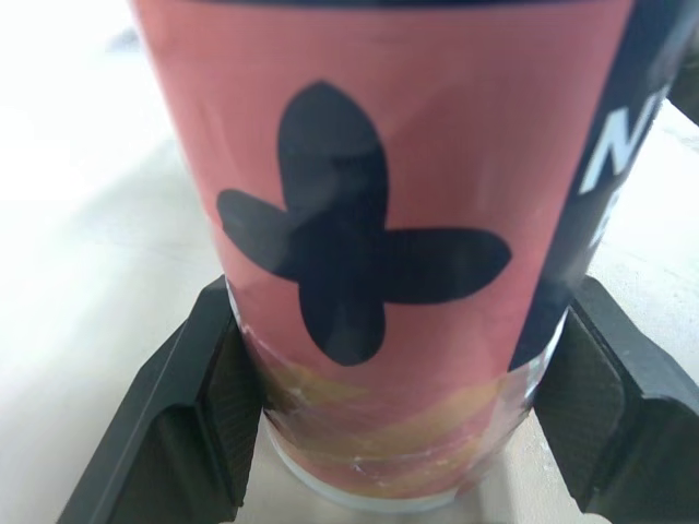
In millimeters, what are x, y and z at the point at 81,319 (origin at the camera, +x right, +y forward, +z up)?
(-79, 124, -17)

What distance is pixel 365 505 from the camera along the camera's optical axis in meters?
0.078

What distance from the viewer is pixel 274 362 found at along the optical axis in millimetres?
62

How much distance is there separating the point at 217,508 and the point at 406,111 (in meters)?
0.062

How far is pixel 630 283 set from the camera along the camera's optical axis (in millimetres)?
125

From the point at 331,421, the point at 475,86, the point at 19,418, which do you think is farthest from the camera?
the point at 19,418

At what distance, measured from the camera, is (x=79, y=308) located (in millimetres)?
128

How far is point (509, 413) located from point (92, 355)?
4.12 inches

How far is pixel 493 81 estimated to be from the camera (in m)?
0.038

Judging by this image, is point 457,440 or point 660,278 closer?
point 457,440

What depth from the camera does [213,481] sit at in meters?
0.063

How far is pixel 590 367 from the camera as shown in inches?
2.44

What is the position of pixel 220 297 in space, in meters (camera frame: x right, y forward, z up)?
(-0.021, 0.070, -0.006)

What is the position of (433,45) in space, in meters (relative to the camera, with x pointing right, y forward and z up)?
(0.007, 0.037, 0.019)

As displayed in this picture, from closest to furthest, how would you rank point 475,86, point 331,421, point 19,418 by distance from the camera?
point 475,86
point 331,421
point 19,418

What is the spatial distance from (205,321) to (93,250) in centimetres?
11.2

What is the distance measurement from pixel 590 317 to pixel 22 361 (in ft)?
0.443

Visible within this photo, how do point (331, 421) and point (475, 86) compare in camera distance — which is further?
point (331, 421)

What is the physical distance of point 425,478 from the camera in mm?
72

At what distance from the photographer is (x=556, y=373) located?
69mm

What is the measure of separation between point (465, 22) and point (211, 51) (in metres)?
0.025
